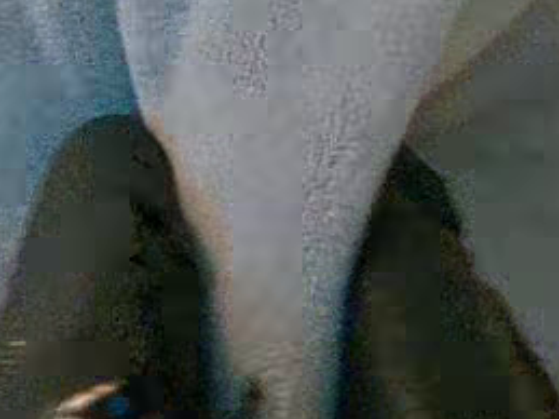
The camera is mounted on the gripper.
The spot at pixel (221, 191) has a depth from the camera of 7.0cm.
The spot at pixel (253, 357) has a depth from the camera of 6.5cm.
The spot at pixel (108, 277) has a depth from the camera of 6.1cm.
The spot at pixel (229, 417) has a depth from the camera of 6.4cm.
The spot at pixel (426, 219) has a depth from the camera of 6.8cm.
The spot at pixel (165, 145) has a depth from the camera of 7.6cm.
